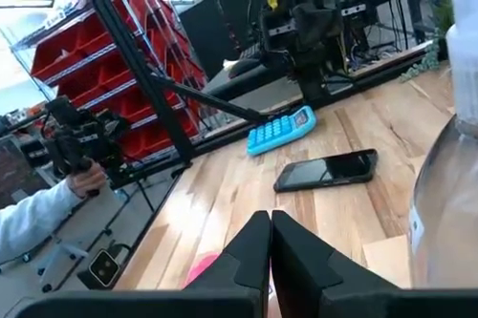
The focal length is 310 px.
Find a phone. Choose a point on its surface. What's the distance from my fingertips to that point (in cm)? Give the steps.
Where the fingertips would meet: at (271, 226), depth ≈ 10.9 cm
Phone: at (346, 168), depth ≈ 45.4 cm
Ahead = object depth - fingertip depth = 45.4 - 10.9 = 34.5 cm
Right of the fingertips ≈ 14.3 cm
Down from the fingertips ≈ -2.6 cm
Distance = √(ahead² + right² + down²) = √(34.5² + 14.3² + (-2.6)²) = 37.4 cm
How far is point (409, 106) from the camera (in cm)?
54.5
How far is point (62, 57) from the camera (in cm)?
365.6
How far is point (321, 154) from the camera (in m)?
0.55
